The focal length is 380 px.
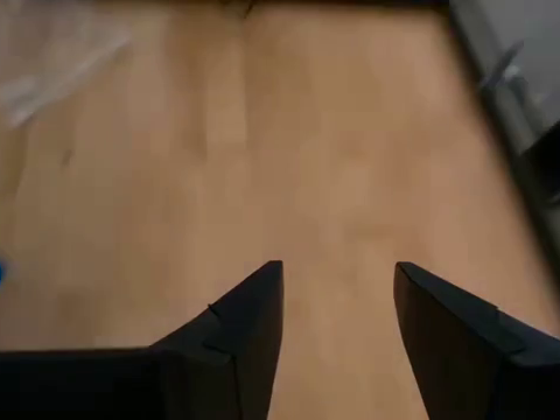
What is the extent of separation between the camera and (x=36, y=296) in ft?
1.06

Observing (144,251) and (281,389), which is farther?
(144,251)

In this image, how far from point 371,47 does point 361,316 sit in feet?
1.15

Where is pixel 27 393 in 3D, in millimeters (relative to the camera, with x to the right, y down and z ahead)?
(-24, 18, 37)

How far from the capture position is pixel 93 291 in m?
0.33

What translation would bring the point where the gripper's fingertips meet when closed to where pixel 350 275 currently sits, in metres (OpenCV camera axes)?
(0.050, 0.043, 0.246)

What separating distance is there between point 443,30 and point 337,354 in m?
0.47

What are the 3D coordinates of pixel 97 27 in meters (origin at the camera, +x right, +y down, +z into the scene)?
(-0.216, -0.216, 0.458)

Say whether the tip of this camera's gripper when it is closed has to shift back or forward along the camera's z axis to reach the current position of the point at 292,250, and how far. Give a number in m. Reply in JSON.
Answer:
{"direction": "forward", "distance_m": 0.252}

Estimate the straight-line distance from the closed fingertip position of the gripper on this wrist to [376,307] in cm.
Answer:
25.5

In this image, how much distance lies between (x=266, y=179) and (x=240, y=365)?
334 millimetres

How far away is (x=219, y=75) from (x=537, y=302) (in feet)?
1.38

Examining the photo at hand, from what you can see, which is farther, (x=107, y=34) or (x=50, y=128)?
(x=107, y=34)

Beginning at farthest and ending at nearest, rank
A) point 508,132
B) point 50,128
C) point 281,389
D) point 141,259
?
point 508,132 → point 50,128 → point 141,259 → point 281,389

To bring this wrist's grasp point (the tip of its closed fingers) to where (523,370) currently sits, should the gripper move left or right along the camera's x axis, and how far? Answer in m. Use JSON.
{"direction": "right", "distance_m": 0.017}

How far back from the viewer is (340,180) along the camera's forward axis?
15.70 inches

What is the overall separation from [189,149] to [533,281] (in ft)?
1.24

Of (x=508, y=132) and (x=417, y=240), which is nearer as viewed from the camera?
(x=417, y=240)

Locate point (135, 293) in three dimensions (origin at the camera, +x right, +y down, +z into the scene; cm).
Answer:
(-12.3, 7.2, 33.1)

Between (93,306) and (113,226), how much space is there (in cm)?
7.2

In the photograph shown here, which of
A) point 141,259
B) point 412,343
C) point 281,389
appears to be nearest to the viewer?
point 412,343

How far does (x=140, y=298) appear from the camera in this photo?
329 mm

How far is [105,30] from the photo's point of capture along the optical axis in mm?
456

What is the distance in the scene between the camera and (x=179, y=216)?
36.5 cm

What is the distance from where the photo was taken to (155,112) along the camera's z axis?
1.357ft

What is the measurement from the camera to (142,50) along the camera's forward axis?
1.474ft

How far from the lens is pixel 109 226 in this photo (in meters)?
0.35
